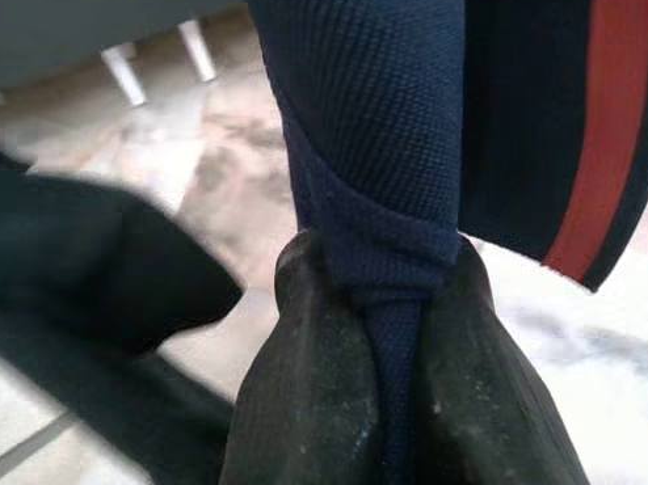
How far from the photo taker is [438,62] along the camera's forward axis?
61 mm

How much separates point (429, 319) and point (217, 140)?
3.714 ft

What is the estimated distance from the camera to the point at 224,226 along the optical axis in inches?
39.43

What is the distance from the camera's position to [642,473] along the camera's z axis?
0.65m

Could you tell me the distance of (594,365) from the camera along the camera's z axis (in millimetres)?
735

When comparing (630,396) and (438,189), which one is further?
(630,396)

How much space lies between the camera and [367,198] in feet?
0.21

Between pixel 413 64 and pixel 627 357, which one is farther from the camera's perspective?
pixel 627 357

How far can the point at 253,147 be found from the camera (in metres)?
1.11

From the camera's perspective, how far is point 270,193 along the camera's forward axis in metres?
1.03

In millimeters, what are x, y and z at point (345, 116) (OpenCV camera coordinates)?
(3, -15, 61)

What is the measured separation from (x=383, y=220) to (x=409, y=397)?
2.1 centimetres

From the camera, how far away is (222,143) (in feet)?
3.73

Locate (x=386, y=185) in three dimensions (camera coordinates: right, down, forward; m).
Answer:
(0.007, -0.007, 0.063)

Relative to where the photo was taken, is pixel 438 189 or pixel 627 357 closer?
pixel 438 189

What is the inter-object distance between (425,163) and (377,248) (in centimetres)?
1.2

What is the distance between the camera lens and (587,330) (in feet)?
2.51

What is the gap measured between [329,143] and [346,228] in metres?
0.01

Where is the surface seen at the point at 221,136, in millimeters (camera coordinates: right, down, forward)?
(-225, -230, 1150)
